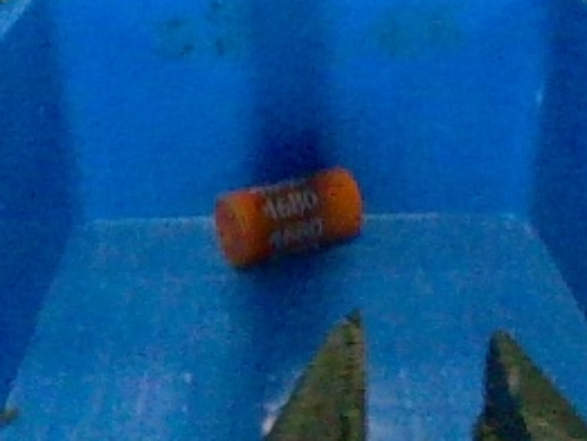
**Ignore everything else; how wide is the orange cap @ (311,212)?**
4.0 cm, roughly.

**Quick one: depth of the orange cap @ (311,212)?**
52.2 cm from the camera.

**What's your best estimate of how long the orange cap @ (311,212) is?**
It's 8.6 cm long.

